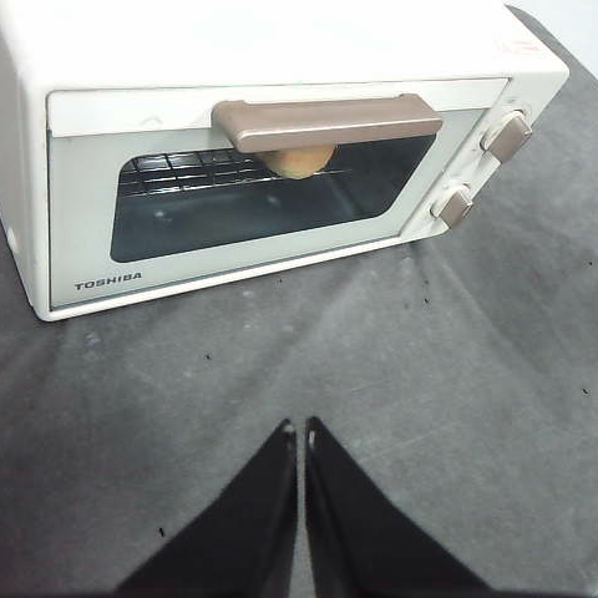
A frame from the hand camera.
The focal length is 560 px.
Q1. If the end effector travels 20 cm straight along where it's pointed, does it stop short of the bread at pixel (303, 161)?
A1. Yes

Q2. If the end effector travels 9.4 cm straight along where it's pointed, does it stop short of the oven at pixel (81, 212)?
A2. Yes

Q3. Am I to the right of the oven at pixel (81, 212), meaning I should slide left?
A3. Yes

